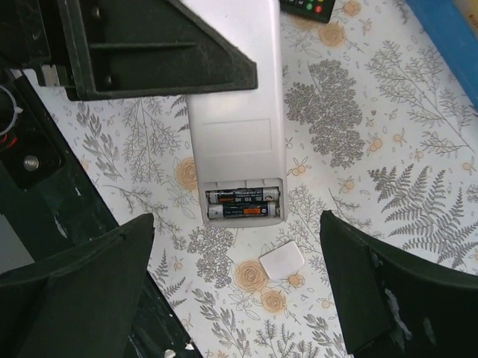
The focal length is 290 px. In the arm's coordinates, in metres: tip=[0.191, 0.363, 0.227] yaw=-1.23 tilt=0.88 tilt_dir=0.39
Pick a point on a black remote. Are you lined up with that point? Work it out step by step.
Black remote: pixel (317, 10)
Spot straight below the gripper: (240, 213)
Gap right in the image ≈ 0.078 m
Gap up in the image ≈ 0.217 m
Image right, in the arm's axes = (cos(yaw), sin(yaw)) = (cos(-1.23), sin(-1.23)) = (0.334, -0.942)
Image up, in the arm's axes = (-sin(yaw), cos(yaw)) = (0.942, 0.334)
Move = gap right * image right + gap up * image up = 0.078 * (0.334, -0.942) + 0.217 * (0.942, 0.334) = (0.230, -0.001) m
New position = tip + move = (0.191, 0.363) + (0.230, -0.001) = (0.421, 0.362) m
Distance to move = sqrt(0.230^2 + (-0.001)^2) = 0.230 m
Lined up (within 0.02 m)? 0.230 >= 0.02, so no
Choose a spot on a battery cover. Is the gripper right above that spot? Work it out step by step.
Battery cover: pixel (281, 262)
Spot straight below the gripper: (240, 213)
Gap right in the image ≈ 0.038 m
Gap up in the image ≈ -0.077 m
Image right, in the arm's axes = (cos(yaw), sin(yaw)) = (cos(-1.23), sin(-1.23)) = (0.334, -0.942)
Image up, in the arm's axes = (-sin(yaw), cos(yaw)) = (0.942, 0.334)
Move = gap right * image right + gap up * image up = 0.038 * (0.334, -0.942) + (-0.077) * (0.942, 0.334) = (-0.060, -0.062) m
New position = tip + move = (0.191, 0.363) + (-0.060, -0.062) = (0.131, 0.301) m
Distance to move = sqrt((-0.060)^2 + (-0.062)^2) = 0.086 m
Lined up (within 0.02 m)? 0.086 >= 0.02, so no
